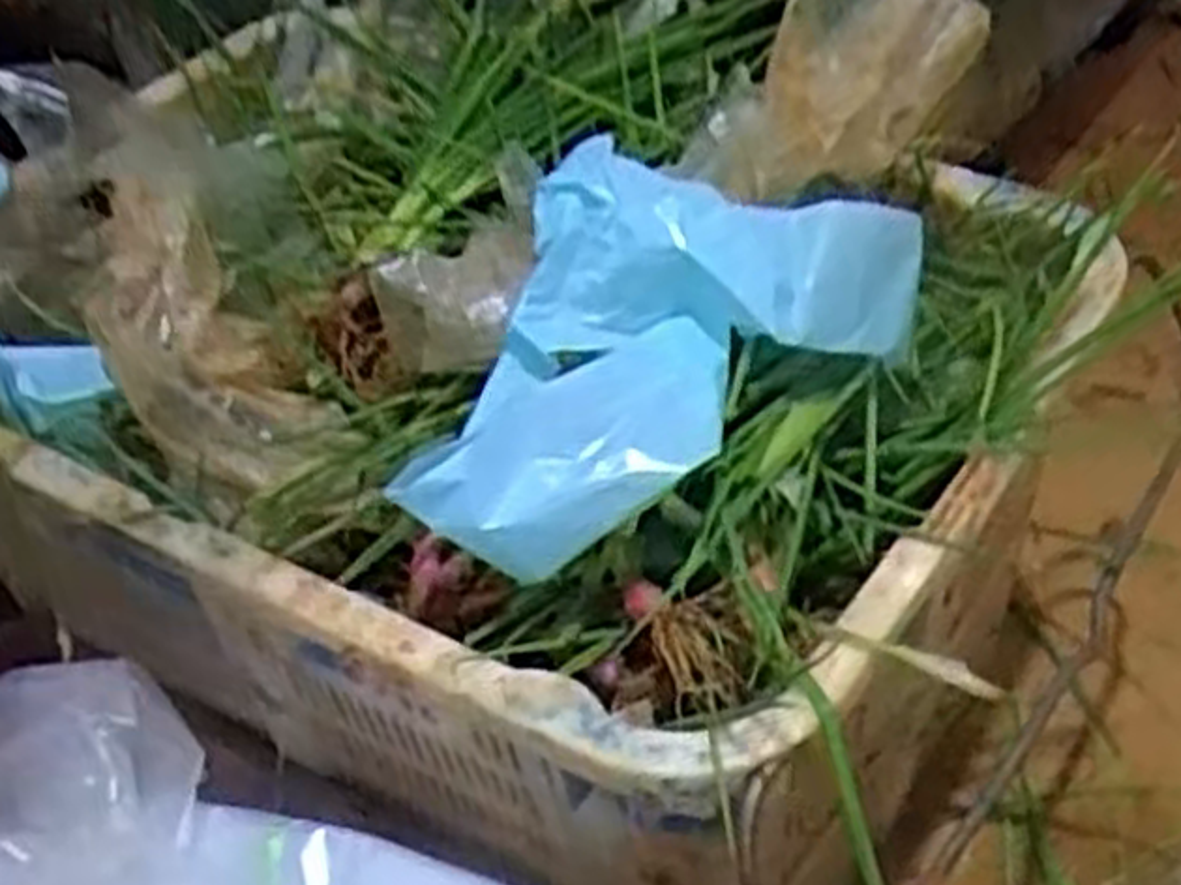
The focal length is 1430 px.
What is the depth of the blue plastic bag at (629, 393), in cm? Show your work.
Endpoints: (715, 190), (523, 582)
True span ≈ 20.3 cm
Apparent span = sqrt((715 - 523)^2 + (582 - 190)^2) = 436 px
Distance from the camera = focal length * true span / apparent span = 1430 * 20.3 / 436 = 66.6 cm
